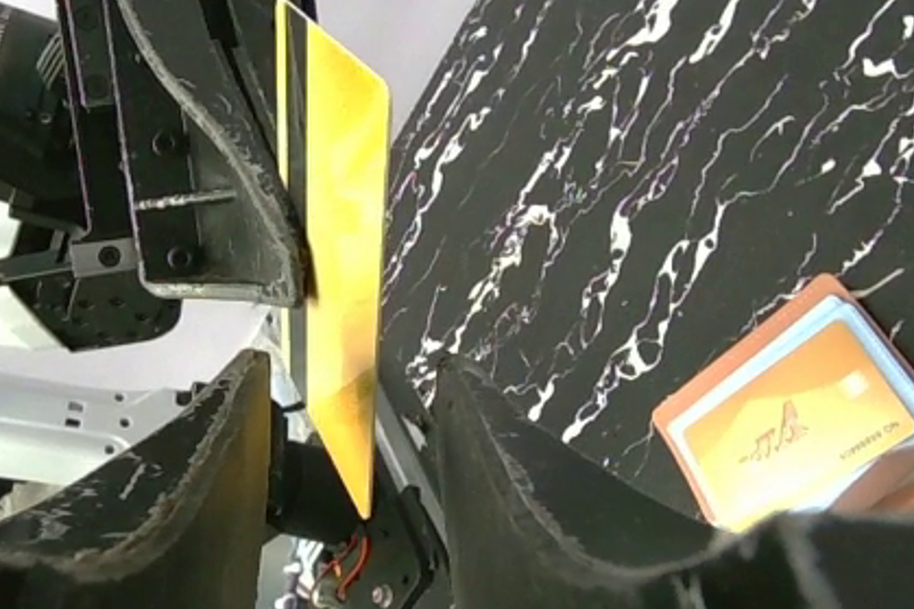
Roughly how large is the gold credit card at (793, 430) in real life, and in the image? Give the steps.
True size ≈ 8.7 cm
Edges: (704, 490), (880, 373)
Size in pixels = √((880 − 704)² + (490 − 373)²) = 211 px
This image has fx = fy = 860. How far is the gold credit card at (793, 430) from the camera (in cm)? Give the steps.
Distance = focal length × true size / size in pixels = 860 × 8.7 / 211 = 35.5 cm
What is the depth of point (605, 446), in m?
0.438
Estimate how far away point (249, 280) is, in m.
0.186
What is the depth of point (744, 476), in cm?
35.4
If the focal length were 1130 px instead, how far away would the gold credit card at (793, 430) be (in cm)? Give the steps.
Distance = focal length × true size / size in pixels = 1130 × 8.7 / 211 = 46.6 cm
